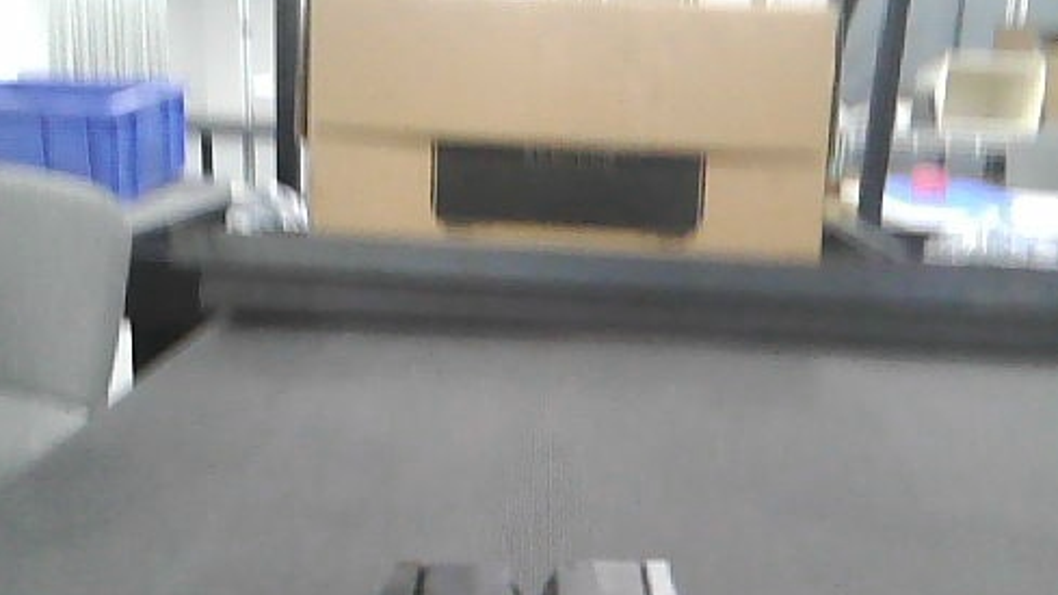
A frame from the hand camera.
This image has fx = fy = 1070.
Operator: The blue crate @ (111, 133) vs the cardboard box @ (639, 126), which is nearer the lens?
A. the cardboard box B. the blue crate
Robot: A. the cardboard box
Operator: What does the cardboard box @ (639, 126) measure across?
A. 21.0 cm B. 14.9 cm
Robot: A. 21.0 cm
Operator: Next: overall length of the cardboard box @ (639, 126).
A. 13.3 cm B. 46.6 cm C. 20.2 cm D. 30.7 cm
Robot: B. 46.6 cm
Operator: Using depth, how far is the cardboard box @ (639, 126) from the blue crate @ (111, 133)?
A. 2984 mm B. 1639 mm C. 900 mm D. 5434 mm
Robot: C. 900 mm
